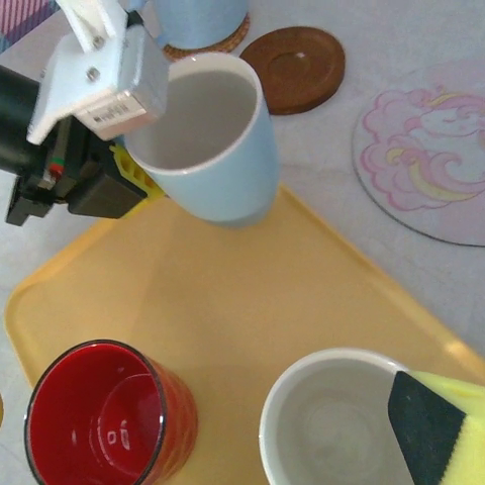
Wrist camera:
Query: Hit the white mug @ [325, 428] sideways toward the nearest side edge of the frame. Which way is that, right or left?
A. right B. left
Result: A
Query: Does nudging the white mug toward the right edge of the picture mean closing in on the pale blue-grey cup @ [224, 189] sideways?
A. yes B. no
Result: B
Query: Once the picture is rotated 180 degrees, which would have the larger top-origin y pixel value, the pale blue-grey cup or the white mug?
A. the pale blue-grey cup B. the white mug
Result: A
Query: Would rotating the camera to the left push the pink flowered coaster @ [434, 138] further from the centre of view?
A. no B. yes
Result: B
